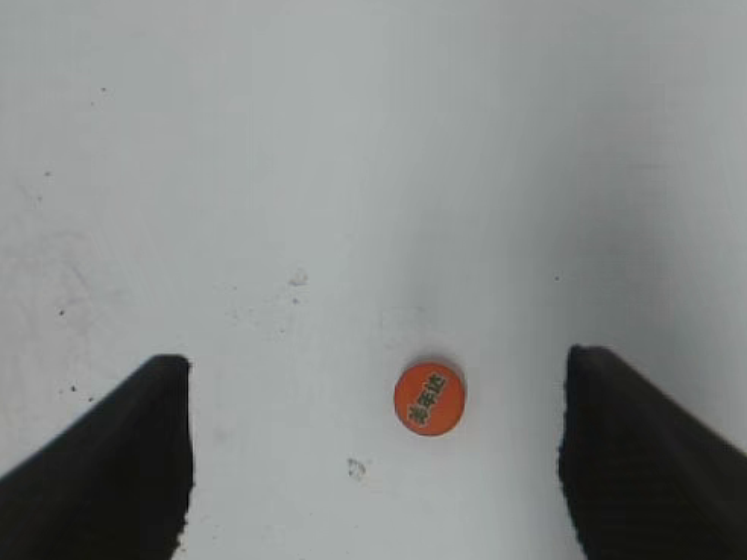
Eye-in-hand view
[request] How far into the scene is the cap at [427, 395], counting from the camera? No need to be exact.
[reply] 0.30 meters
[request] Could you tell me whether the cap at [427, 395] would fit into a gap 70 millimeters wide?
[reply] yep
